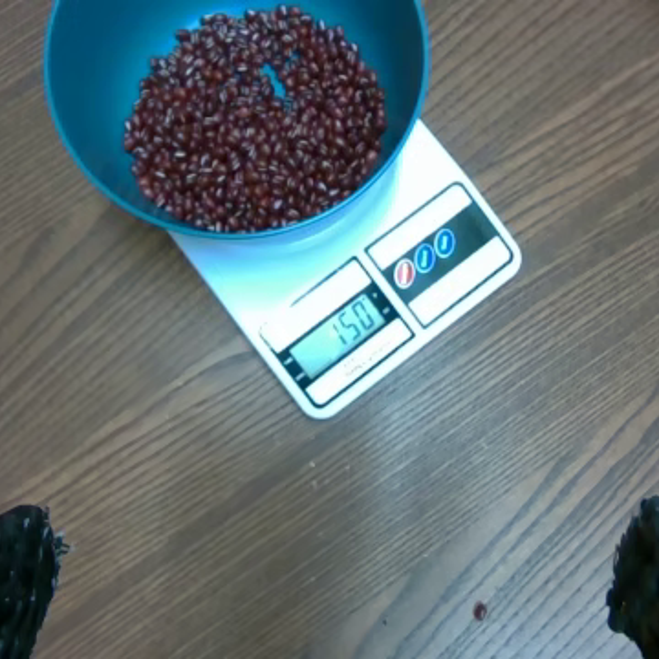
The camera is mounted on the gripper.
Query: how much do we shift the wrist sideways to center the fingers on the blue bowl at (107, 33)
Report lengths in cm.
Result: 11.7 cm left, approximately.
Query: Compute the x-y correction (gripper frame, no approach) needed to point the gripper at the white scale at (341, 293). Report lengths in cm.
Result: Move 0.3 cm left and 5.4 cm down.
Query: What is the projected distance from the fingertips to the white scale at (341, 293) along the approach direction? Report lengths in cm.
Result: That'd be 23.4 cm.
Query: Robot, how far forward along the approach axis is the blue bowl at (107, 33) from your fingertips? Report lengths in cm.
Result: The blue bowl at (107, 33): 25.1 cm.
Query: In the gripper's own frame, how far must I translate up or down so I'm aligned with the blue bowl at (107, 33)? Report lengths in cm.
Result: It's 7.6 cm up.
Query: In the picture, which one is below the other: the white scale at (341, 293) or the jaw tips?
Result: In the picture, the jaw tips are below the white scale at (341, 293).
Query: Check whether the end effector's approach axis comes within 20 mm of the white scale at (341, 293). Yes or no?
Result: no
